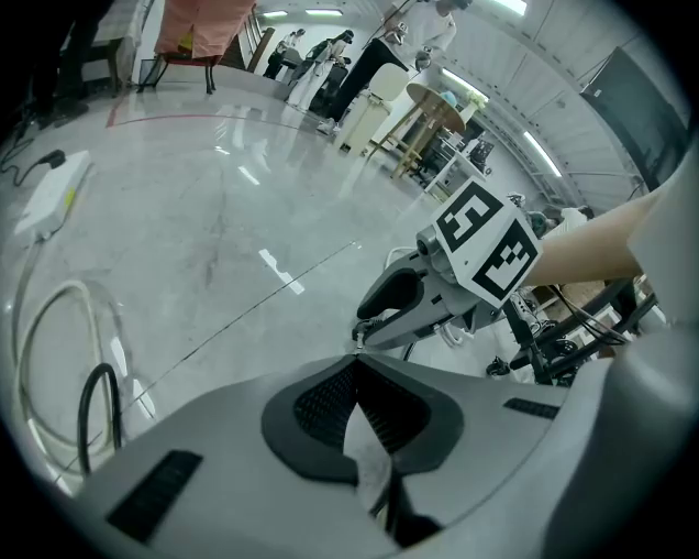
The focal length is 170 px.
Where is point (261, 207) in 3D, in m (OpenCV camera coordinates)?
(-0.149, -0.121, 0.249)

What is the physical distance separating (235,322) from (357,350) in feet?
0.465

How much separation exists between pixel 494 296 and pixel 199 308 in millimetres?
259

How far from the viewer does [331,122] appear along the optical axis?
106.3 cm

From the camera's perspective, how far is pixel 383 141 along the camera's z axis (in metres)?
1.266

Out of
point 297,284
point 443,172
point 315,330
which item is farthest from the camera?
point 443,172

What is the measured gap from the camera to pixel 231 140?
1.075ft

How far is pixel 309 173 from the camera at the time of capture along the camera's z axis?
16.70 inches

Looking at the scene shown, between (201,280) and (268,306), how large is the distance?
0.079 meters

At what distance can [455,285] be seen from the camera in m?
0.132

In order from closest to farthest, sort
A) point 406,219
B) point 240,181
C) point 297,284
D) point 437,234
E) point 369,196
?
point 437,234 → point 297,284 → point 240,181 → point 369,196 → point 406,219

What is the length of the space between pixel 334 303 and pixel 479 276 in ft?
0.555

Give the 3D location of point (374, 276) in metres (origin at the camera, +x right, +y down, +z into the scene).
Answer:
(0.045, -0.005, 0.302)

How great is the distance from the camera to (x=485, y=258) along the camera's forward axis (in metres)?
0.092

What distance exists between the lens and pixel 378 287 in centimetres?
20.6

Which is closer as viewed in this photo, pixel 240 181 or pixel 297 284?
pixel 297 284

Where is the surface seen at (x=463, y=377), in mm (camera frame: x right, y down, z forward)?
(51, 45, 61)

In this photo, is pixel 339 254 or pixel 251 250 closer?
pixel 251 250

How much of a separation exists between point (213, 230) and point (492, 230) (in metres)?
0.291

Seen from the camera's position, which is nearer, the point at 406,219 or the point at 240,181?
the point at 240,181

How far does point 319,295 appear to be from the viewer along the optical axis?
0.709 ft

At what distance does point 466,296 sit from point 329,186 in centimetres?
44.6

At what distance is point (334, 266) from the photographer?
261 millimetres
